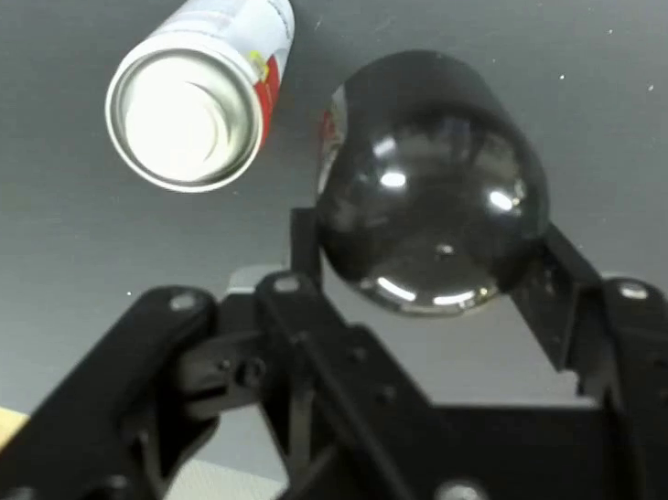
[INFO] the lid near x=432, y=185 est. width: 5 cm.
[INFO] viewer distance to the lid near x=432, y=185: 14 cm.
